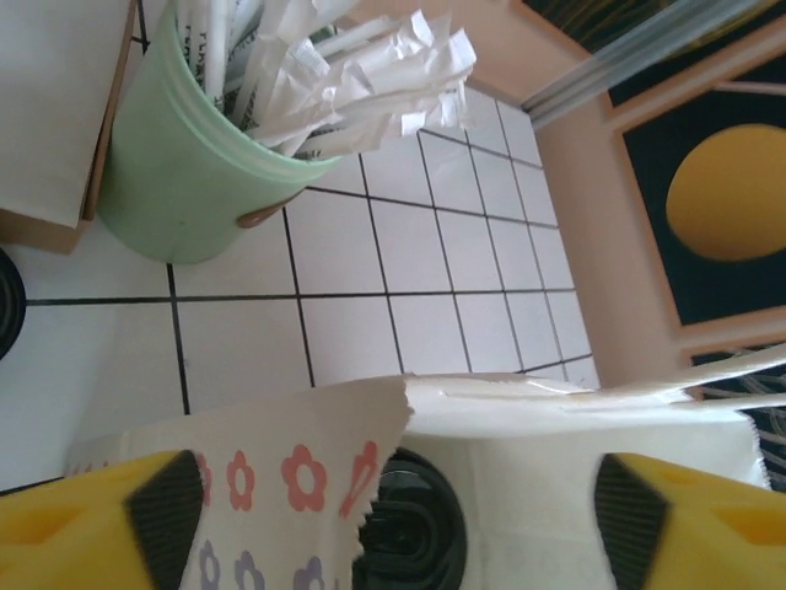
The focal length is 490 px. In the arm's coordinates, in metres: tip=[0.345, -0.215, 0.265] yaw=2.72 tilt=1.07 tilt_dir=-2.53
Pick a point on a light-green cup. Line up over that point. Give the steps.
Light-green cup: at (184, 175)
Going straight down, the gripper lands at: (78, 488)
Gap right in the image ≈ -0.008 m (measured in the arm's xy plane; from this camera angle, the point appears right of the landing spot)
Gap up in the image ≈ 0.145 m
Image right, in the arm's axes = (cos(yaw), sin(yaw)) = (cos(2.72), sin(2.72)) = (-0.912, 0.409)
Image up, in the arm's axes = (-sin(yaw), cos(yaw)) = (-0.409, -0.912)
Move = gap right · image right + gap up · image up = -0.008 · (-0.912, 0.409) + 0.145 · (-0.409, -0.912) = (-0.052, -0.136) m
Target = tip + move = (0.345, -0.215) + (-0.052, -0.136) = (0.293, -0.351) m
Length of the move = √((-0.052)² + (-0.136)²) = 0.146 m
Lined up before moving (within 0.02 m)? 0.146 ≥ 0.02, so no
